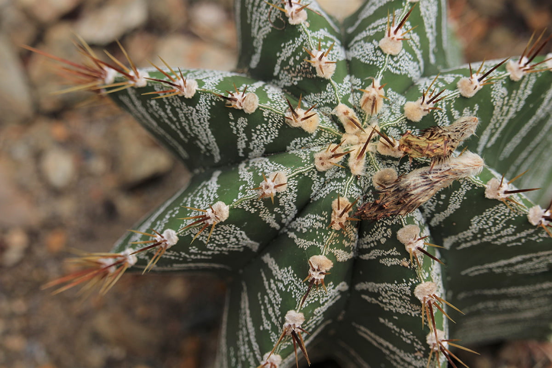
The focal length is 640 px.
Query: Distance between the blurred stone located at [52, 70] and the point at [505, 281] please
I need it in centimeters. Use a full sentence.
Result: In the real scene, the blurred stone located at [52, 70] and the point at [505, 281] are separated by 20.8 cm, point to point.
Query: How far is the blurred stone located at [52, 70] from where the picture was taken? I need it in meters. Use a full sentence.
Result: The camera sees the blurred stone located at [52, 70] at a depth of 0.285 m.
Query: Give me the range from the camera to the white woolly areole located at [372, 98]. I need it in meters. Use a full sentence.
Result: Measured from the camera, the white woolly areole located at [372, 98] is 0.176 m away.
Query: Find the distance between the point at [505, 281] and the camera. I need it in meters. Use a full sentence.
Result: From where the picture was taken, the point at [505, 281] is about 0.198 m away.
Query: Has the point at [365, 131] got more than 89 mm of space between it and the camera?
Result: yes
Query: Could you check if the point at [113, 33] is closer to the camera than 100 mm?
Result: no
